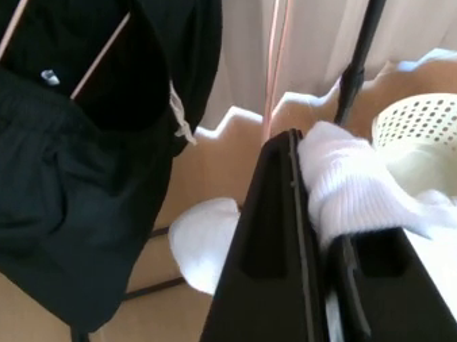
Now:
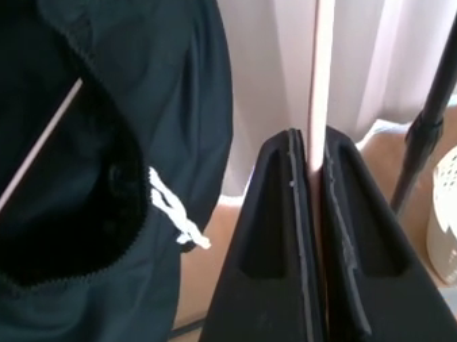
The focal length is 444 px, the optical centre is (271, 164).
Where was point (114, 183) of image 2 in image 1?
[144, 85]
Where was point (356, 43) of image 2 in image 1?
[325, 6]
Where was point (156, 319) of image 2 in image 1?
[152, 193]
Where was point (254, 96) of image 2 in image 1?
[235, 42]
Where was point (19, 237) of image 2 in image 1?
[88, 109]
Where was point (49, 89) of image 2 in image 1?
[112, 20]
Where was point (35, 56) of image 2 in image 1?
out of view
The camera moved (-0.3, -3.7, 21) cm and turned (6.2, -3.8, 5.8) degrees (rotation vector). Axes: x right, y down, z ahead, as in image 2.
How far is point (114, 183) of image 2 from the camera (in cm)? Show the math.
Same point in image 1: (144, 85)
Lens distortion: small
With the camera's turn undone = (144, 85) rotated by (-6.2, 3.8, -5.8) degrees = (172, 146)
Disparity in x = 172 − 114 = 58 px
Pixels from centre = 172 − 271 = -99 px
Depth = (focal length × move right − pixels from centre × move ahead) ÷ disparity = (444 × (-0.3) − (-99) × 21) ÷ 58 = (-133.2 − (-2079)) ÷ 58 = 1945.8 ÷ 58 = 33.5 cm
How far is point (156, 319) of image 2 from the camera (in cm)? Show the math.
Same point in image 1: (152, 193)
Lens distortion: small
With the camera's turn undone = (152, 193) rotated by (-6.2, 3.8, -5.8) degrees = (188, 251)
Disparity in y = 251 − 319 = -68 px
Pixels from centre = 251 − 164 = 87 px
Depth = (focal length × move down − pixels from centre × move ahead) ÷ disparity = (444 × (-3.7) − 87 × 21) ÷ (-68) = (-1642.8 − 1827) ÷ (-68) = -3469.8 ÷ (-68) = 51.0 cm
